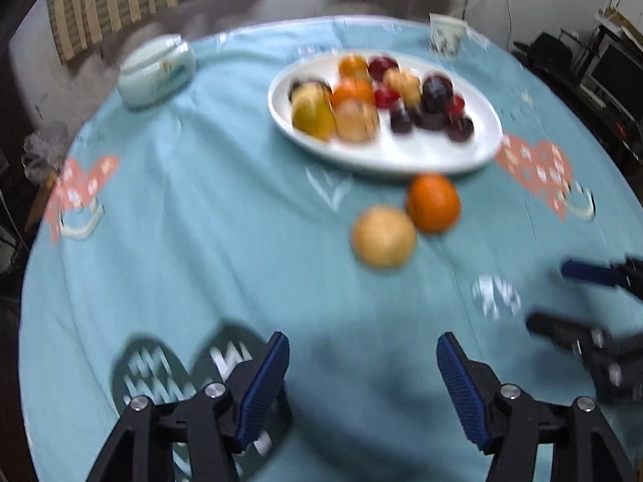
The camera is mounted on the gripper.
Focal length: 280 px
### To put the paper cup where the light blue cloth seen at (226, 230) is, should it go right or left in the photo?
Left.

### Toward the pale yellow fruit seen at (383, 243): must the light blue cloth seen at (226, 230) shift left or right in the frame?
Right.

### to bring the paper cup to the light blue cloth seen at (226, 230), closer to camera or farther from camera?
Closer.

### Measured from the camera, is the paper cup closer or farther than the pale yellow fruit seen at (383, 243)?
Farther.

